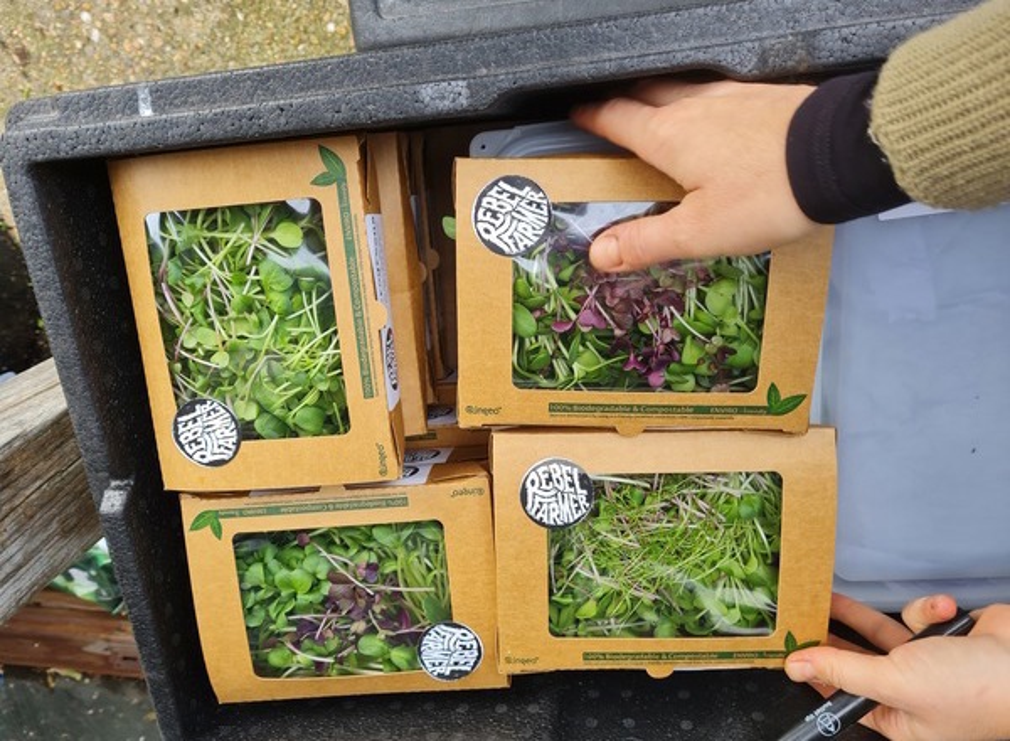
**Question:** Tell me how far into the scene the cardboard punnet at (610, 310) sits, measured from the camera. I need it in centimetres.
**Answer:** approximately 70.4 centimetres

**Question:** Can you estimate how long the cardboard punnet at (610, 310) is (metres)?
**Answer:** approximately 0.180 metres

